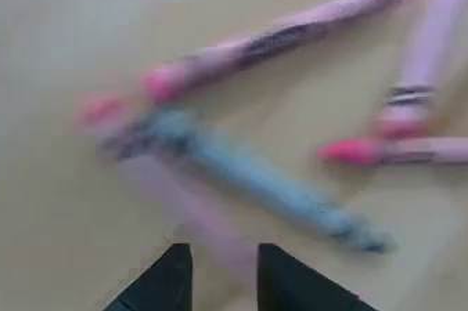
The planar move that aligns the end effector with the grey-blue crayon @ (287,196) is 20mm right and 7mm up.
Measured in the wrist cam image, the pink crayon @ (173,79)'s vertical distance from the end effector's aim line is 42mm up.
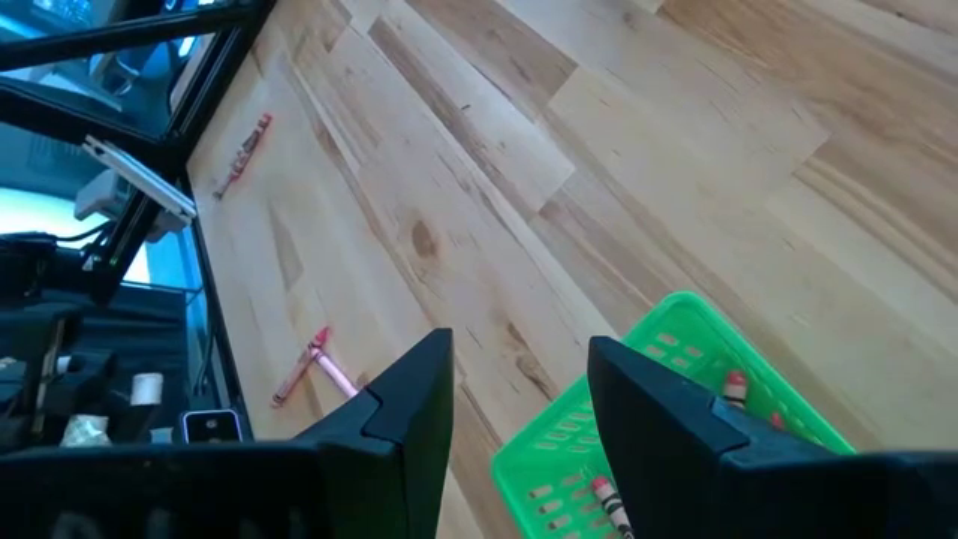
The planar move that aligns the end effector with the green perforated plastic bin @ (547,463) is 16mm right and 103mm down.
